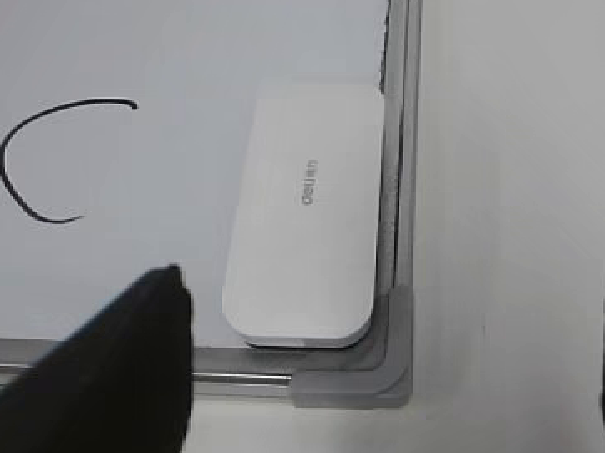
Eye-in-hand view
Prompt: Looking at the eraser at [306, 213], how wide is it, in inches? Return JSON.
Response: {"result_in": 2.5}

